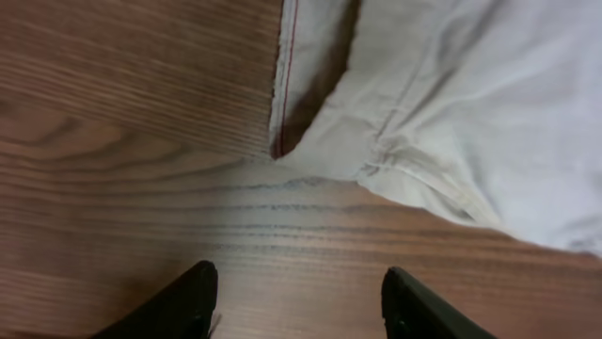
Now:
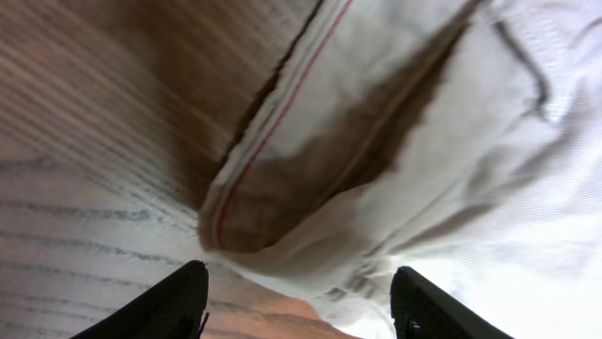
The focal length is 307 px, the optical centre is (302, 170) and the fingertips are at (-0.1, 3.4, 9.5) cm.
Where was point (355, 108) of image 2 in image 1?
[332, 45]
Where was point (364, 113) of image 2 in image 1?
[336, 47]
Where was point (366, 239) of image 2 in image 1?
[367, 123]
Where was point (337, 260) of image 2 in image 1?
[351, 143]
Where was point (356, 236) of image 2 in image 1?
[354, 121]
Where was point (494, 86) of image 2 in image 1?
out of view
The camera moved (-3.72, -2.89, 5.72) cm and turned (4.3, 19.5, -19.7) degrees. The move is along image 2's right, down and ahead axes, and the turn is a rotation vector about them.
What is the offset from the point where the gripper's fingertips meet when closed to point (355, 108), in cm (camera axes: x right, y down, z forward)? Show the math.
Same point in image 1: (332, 45)
Lens distortion: small
With the camera's turn undone = (332, 45) rotated by (-4.3, -19.5, 19.7) degrees = (265, 70)
Parallax in x = 265 - 355 = -90 px
Pixels from centre = 265 - 302 = -37 px
Depth = (focal length × move right - pixels from centre × move ahead) / parallax = (307 × (-3.72) - (-37) × 5.72) / (-90) = (-1142.04 - (-211.64)) / (-90) = -930.4 / (-90) = 10.3 cm
Right of the camera = (x - centre x) × depth / focal length = (355 - 302) × 10.3 / 307 = 1.8 cm
Down from the camera = (y - centre y) × depth / focal length = (108 - 170) × 10.3 / 307 = -2.1 cm
Offset = (right, down, depth) - fingertips = (1.8, -2.1, 10.3) - (-0.1, 3.4, 9.5) = (1.9, -5.5, 0.8) cm
Between the fingers? no
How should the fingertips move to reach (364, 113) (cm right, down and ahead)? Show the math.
Same point in image 1: (336, 47)
Lens distortion: small
With the camera's turn undone = (336, 47) rotated by (-4.3, -19.5, 19.7) degrees = (268, 73)
Parallax in x = 268 - 364 = -96 px
Pixels from centre = 268 - 302 = -34 px
Depth = (focal length × move right - pixels from centre × move ahead) / parallax = (307 × (-3.72) - (-34) × 5.72) / (-96) = (-1142.04 - (-194.48)) / (-96) = -947.56 / (-96) = 9.9 cm
Right of the camera = (x - centre x) × depth / focal length = (364 - 302) × 9.9 / 307 = 2.0 cm
Down from the camera = (y - centre y) × depth / focal length = (113 - 170) × 9.9 / 307 = -1.8 cm
Offset = (right, down, depth) - fingertips = (2.0, -1.8, 9.9) - (-0.1, 3.4, 9.5) = (2.1, -5.2, 0.4) cm
Between the fingers? no
